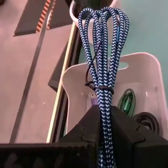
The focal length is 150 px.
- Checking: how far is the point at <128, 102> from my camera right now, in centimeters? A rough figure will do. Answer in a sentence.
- From the viewpoint of this photo, the point at <128, 102> is 26 centimeters away.
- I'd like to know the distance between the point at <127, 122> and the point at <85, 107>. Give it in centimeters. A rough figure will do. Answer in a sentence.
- From the point at <127, 122> to the point at <85, 107> it is 22 centimeters.
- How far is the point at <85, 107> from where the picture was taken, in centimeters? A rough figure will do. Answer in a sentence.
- The depth of the point at <85, 107> is 30 centimeters.
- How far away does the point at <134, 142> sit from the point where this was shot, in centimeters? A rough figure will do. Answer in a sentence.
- The range from the camera to the point at <134, 142> is 6 centimeters.
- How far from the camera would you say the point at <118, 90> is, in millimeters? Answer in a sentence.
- The distance between the lens and the point at <118, 90> is 280 millimeters.
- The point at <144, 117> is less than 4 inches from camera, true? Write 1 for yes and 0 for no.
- 0
